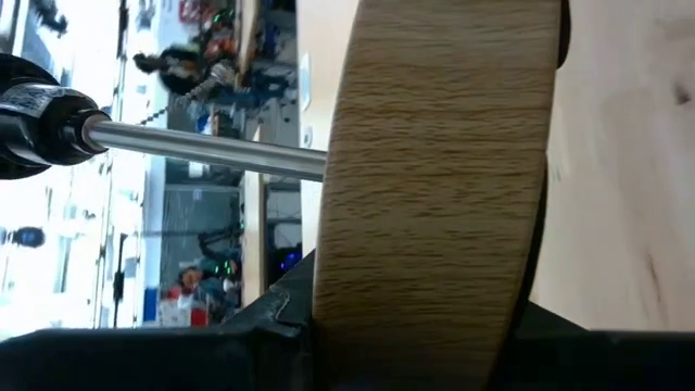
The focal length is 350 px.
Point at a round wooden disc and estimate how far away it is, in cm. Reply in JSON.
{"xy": [432, 183], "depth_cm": 6.2}
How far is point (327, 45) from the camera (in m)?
1.040
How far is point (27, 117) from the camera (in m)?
0.142
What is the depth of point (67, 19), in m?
3.610
